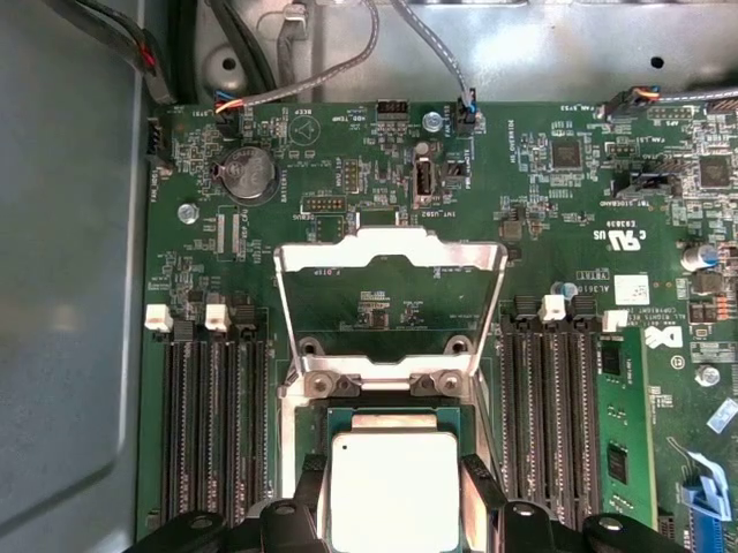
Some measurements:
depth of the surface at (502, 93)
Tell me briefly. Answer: Somewhere near 19.5 cm.
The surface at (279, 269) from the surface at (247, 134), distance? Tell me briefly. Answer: 8.4 cm
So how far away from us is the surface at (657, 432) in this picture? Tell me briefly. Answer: About 16.7 cm.
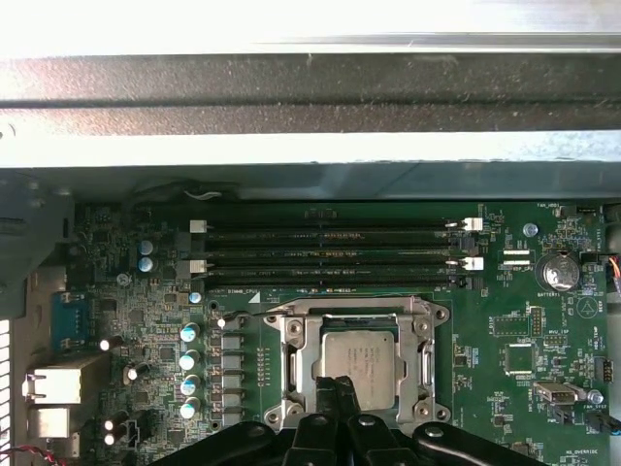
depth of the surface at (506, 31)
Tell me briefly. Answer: Somewhere near 23.3 cm.
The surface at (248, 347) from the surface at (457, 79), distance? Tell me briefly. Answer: 18.2 cm
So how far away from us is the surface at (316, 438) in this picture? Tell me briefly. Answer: About 9.9 cm.
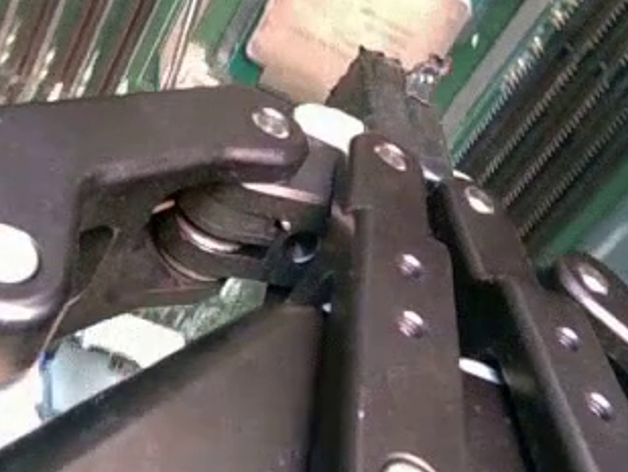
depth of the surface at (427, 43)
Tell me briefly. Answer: Somewhere near 18.5 cm.
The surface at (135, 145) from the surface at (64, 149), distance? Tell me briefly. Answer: 0.9 cm
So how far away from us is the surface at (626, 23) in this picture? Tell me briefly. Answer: About 18.8 cm.
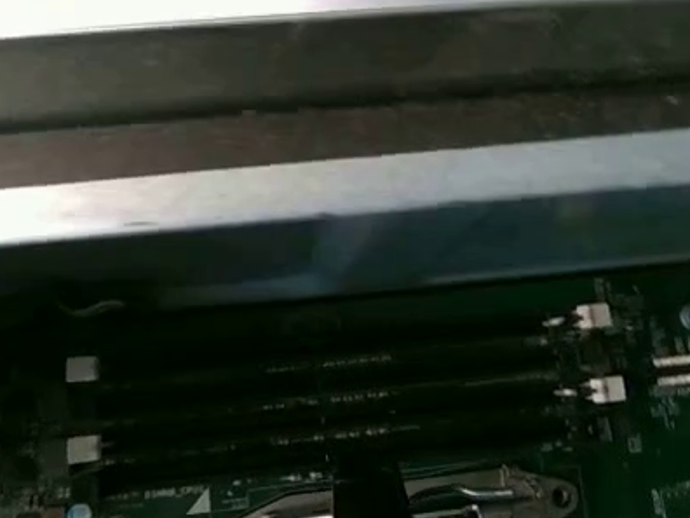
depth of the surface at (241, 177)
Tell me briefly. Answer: Somewhere near 6.1 cm.
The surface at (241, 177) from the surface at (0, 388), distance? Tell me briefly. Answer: 16.8 cm
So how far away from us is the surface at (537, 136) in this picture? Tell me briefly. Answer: About 6.4 cm.
